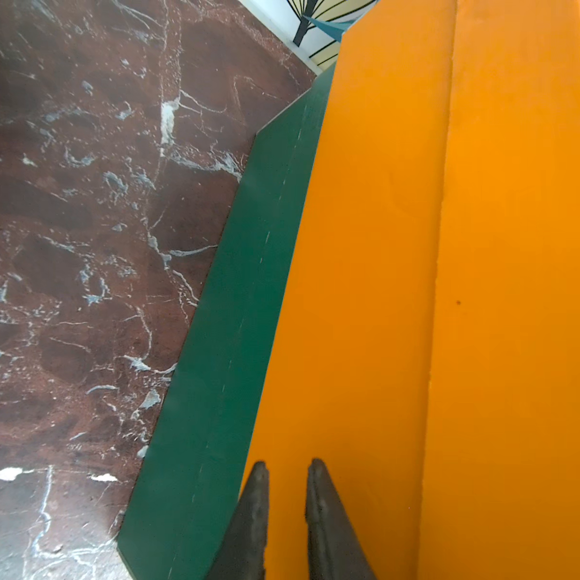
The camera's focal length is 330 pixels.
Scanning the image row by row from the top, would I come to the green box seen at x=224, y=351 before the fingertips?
yes
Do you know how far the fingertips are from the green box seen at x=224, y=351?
110 millimetres
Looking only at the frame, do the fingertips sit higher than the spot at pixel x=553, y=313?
no
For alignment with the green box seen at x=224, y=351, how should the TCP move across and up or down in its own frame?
left by 38 millimetres, then down by 33 millimetres
